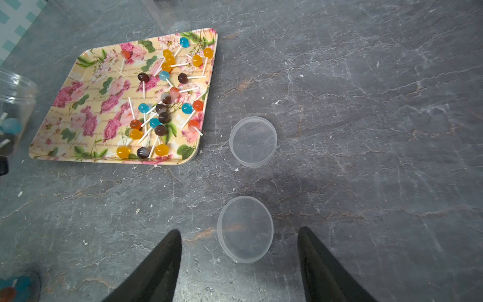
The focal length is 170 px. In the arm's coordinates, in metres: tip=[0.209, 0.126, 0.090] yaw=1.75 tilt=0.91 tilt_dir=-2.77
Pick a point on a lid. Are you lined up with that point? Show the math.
Lid: at (245, 223)
Where the gripper would land if it went straight down: (258, 237)
Gap right in the image ≈ -0.012 m
Gap up in the image ≈ 0.011 m
Image right, in the arm's axes = (cos(yaw), sin(yaw)) = (cos(1.75), sin(1.75)) = (-0.178, 0.984)
Image up, in the arm's axes = (-sin(yaw), cos(yaw)) = (-0.984, -0.178)
Move = gap right · image right + gap up · image up = -0.012 · (-0.178, 0.984) + 0.011 · (-0.984, -0.178) = (-0.009, -0.014) m
Target = tip + move = (0.209, 0.126) + (-0.009, -0.014) = (0.200, 0.112) m
Distance to move = √((-0.009)² + (-0.014)²) = 0.017 m
Lined up (within 0.02 m)? 0.017 < 0.02, so yes
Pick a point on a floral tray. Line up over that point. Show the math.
Floral tray: at (84, 127)
Where the gripper would land if it went straight down: (258, 237)
Gap right in the image ≈ -0.278 m
Gap up in the image ≈ 0.145 m
Image right, in the arm's axes = (cos(yaw), sin(yaw)) = (cos(1.75), sin(1.75)) = (-0.178, 0.984)
Image up, in the arm's axes = (-sin(yaw), cos(yaw)) = (-0.984, -0.178)
Move = gap right · image right + gap up · image up = -0.278 · (-0.178, 0.984) + 0.145 · (-0.984, -0.178) = (-0.093, -0.299) m
Target = tip + move = (0.209, 0.126) + (-0.093, -0.299) = (0.116, -0.173) m
Distance to move = √((-0.093)² + (-0.299)²) = 0.313 m
Lined up before moving (within 0.02 m)? 0.313 ≥ 0.02, so no
